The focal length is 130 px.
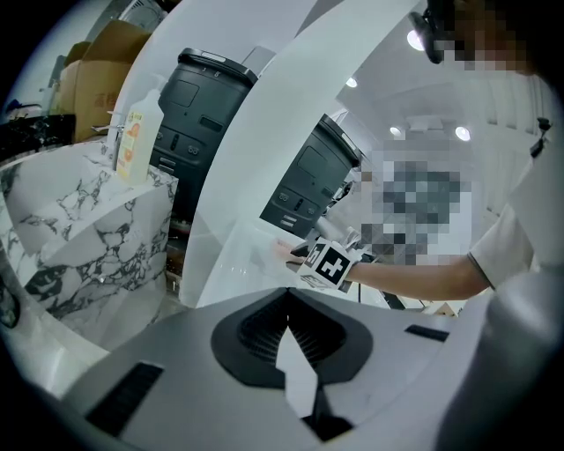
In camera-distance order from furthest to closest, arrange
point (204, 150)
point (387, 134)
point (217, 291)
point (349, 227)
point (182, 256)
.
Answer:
1. point (387, 134)
2. point (349, 227)
3. point (182, 256)
4. point (204, 150)
5. point (217, 291)

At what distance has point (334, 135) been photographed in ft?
1.965

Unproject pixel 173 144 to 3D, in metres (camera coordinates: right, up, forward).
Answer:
(-0.584, 0.420, 0.516)

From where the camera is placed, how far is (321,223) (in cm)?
133.9

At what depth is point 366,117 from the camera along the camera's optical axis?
14.190 ft

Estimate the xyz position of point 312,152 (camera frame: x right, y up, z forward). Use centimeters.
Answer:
(15.2, 38.4, 65.4)

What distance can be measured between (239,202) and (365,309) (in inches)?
16.88

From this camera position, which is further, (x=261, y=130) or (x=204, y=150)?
(x=204, y=150)

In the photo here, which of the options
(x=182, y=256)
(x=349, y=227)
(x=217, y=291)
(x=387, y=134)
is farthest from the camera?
(x=387, y=134)

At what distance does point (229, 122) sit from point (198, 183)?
0.372 m

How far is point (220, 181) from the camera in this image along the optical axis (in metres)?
0.384

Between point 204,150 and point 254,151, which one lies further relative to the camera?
point 204,150

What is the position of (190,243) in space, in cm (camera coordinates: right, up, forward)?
(-37.8, -7.8, 47.2)

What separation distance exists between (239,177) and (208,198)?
0.130m

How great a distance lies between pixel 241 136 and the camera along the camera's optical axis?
1.077ft

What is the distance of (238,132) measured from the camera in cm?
32.2

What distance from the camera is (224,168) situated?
0.367 meters

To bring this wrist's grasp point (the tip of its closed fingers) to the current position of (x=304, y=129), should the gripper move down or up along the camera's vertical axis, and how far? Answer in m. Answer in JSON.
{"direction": "up", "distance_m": 0.332}

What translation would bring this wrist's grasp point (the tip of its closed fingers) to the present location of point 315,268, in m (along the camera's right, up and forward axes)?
(0.046, -0.021, 0.106)

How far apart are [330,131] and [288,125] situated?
0.398 meters

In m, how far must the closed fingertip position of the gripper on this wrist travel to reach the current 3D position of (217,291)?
0.148

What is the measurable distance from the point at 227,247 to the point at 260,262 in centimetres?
9.9

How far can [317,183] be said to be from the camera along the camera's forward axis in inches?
30.40

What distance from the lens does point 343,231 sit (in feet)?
4.066

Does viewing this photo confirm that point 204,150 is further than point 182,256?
No

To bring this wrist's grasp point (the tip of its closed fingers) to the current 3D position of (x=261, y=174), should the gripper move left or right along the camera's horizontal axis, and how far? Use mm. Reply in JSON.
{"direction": "left", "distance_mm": 78}

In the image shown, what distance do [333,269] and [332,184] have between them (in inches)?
28.53
